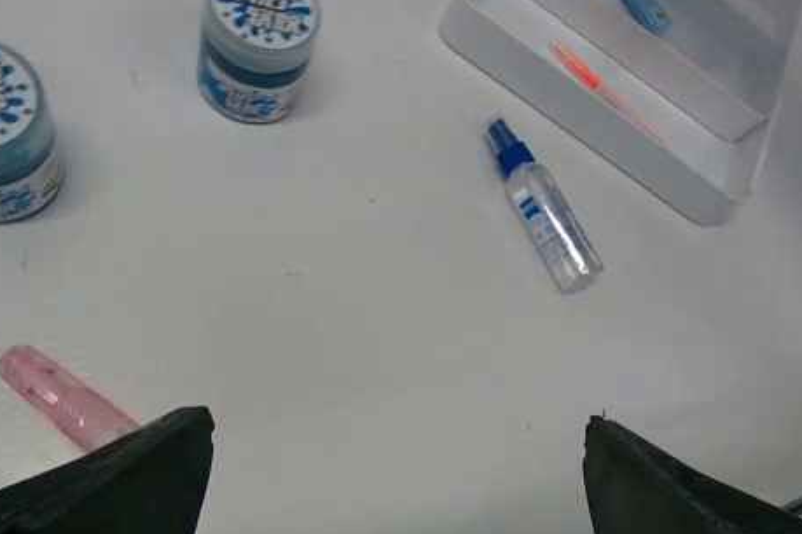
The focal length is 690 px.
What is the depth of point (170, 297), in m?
0.383
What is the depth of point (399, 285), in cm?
43.6
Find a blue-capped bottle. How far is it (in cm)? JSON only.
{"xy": [547, 229], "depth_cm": 46.5}
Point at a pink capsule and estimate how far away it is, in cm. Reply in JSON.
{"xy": [69, 400], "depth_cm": 34.4}
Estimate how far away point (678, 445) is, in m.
0.482
